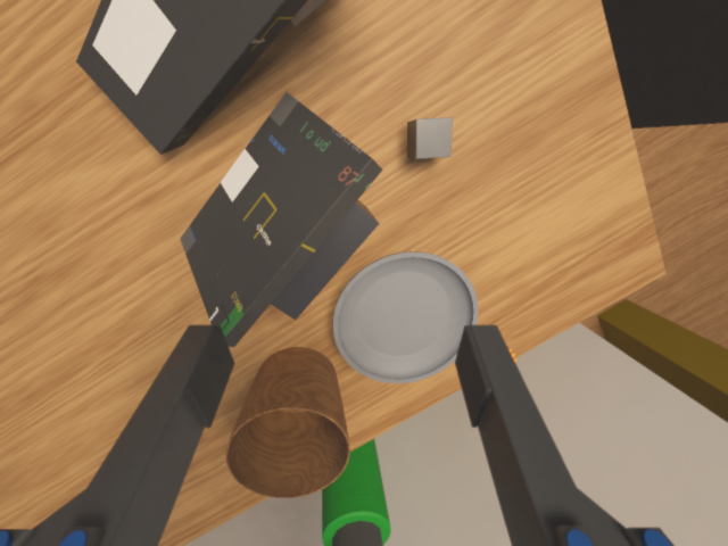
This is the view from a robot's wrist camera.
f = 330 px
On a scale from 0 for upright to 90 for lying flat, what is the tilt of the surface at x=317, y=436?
approx. 5 degrees

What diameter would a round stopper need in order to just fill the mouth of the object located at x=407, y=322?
approx. 13.5 cm

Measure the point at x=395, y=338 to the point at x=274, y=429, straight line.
approx. 15.4 cm

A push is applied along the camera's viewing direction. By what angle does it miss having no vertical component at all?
approx. 68 degrees

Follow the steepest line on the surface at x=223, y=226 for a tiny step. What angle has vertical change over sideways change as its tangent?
approx. 55 degrees

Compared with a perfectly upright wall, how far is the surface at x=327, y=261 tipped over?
approx. 90 degrees

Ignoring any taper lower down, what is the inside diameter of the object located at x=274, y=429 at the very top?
approx. 9.5 cm

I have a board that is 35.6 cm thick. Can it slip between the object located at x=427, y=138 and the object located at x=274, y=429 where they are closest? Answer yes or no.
no

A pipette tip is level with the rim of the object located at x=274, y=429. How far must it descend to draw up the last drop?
approx. 9.0 cm

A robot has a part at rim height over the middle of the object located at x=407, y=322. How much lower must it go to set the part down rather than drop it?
approx. 1.5 cm

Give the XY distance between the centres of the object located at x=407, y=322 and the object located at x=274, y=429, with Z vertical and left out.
approx. 13.3 cm

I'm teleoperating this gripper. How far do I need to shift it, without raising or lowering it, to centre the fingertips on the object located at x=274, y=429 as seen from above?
approx. 17.0 cm

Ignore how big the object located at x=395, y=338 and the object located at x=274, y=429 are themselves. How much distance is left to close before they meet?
approx. 1.8 cm

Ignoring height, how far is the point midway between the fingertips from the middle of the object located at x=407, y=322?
approx. 11.7 cm

